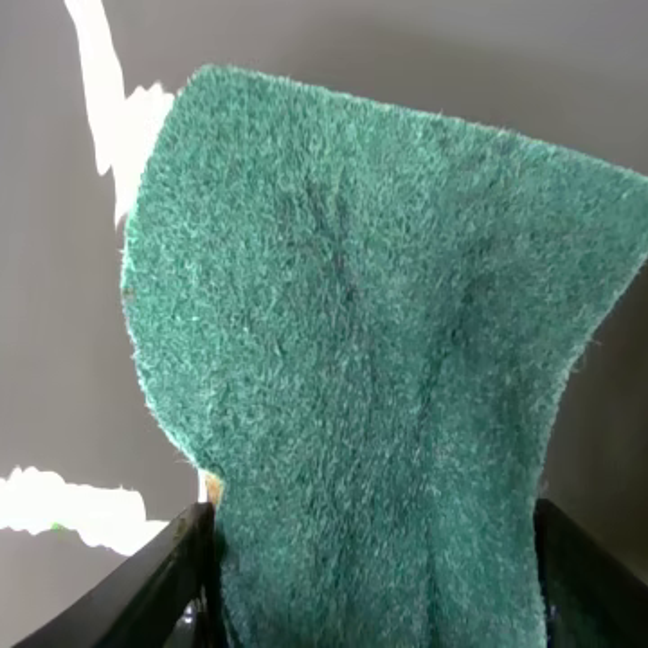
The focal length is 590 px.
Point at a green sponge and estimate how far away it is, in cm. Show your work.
Location: (387, 252)
Edge pixels: (125, 308), (547, 443)
Span in the image = √((547 - 125)² + (443 - 308)²) = 443 px
Actual span ≈ 5.9 cm
Distance from the camera = focal length × actual span / span in the image = 590 × 5.9 / 443 = 7.9 cm
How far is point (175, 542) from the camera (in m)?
0.078
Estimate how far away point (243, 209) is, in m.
0.074
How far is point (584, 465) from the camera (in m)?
0.105
